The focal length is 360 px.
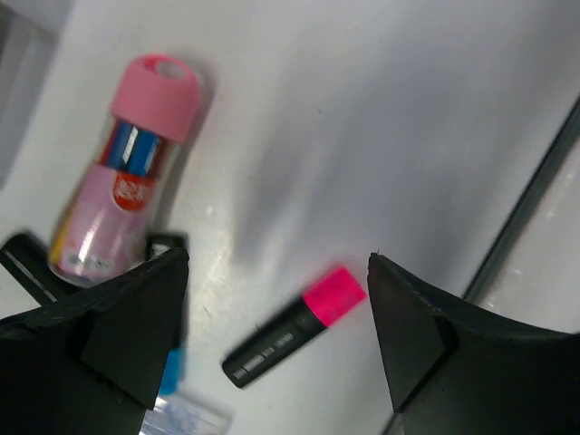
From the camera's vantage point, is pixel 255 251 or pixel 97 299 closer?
pixel 97 299

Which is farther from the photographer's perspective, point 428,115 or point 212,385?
point 212,385

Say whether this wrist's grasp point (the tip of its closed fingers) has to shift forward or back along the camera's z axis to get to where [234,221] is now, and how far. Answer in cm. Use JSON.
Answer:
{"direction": "forward", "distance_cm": 8.0}

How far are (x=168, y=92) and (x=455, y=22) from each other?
17.4 centimetres

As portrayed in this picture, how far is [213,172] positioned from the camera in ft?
0.743

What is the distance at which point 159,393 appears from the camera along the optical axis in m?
0.229

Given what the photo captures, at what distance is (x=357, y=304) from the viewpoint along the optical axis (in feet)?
0.732

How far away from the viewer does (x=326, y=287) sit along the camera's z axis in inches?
8.70

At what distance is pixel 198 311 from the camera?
23.7 cm

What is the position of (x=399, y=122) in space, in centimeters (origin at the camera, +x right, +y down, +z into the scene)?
(6.8, -6.1, 22.0)

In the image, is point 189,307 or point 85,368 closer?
point 85,368

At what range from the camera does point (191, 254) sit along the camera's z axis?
0.233 m

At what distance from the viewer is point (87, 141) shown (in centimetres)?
22.6

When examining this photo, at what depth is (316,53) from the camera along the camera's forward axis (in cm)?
21.7

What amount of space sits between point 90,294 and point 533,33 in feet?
0.879

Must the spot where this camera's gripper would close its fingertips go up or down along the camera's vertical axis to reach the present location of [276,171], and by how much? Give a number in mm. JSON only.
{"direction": "up", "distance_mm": 48}

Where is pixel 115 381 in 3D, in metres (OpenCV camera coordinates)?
(-0.045, 0.041, 0.091)

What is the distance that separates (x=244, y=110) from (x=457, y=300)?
0.566ft

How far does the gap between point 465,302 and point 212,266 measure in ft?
0.562

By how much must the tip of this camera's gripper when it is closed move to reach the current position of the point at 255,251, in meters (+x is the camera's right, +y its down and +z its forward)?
(-0.017, 0.003, 0.082)

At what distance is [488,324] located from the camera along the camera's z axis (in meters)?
0.074

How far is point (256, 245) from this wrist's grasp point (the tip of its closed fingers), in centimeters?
8.3

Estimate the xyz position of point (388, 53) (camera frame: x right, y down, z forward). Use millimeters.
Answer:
(60, -102, 216)

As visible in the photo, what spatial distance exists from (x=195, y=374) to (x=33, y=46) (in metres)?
0.234

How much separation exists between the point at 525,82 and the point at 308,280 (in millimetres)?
182
